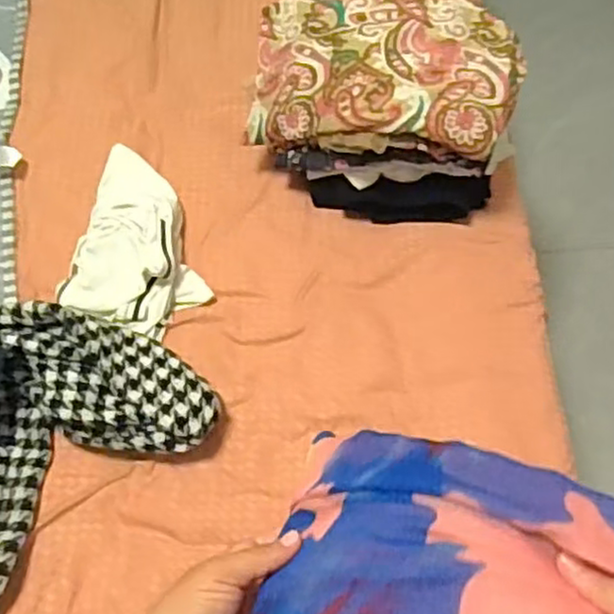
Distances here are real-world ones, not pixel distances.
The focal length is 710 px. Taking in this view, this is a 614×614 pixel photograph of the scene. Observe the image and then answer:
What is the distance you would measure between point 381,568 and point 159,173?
2.413 feet

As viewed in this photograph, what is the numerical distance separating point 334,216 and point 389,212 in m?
0.08

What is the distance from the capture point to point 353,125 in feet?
2.73

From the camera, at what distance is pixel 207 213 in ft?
3.21

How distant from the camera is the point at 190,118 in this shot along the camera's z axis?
3.504ft

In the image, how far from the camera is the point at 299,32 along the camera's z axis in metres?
0.94

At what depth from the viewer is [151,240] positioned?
88.2cm

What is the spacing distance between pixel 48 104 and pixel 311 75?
1.420 feet

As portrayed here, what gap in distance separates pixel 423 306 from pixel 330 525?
48.9 centimetres

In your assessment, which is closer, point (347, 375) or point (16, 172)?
point (347, 375)

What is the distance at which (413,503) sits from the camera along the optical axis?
1.396 ft

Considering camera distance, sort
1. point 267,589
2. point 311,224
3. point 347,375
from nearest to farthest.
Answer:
point 267,589 → point 347,375 → point 311,224

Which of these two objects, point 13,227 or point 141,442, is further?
point 13,227

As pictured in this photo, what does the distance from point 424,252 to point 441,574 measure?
0.58 metres

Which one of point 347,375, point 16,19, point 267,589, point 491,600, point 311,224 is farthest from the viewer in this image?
point 16,19

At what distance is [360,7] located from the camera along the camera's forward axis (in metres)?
0.92

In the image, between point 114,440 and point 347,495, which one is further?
point 114,440

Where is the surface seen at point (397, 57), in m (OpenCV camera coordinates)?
(0.112, -0.309, 0.860)

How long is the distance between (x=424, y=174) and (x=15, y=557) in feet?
2.13

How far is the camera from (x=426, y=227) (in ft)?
3.06

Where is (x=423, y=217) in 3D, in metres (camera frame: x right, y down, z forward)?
(0.156, -0.120, 0.940)

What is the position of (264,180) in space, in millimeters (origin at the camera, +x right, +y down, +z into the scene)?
(-60, -179, 996)

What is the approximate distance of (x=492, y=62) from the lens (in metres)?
0.85
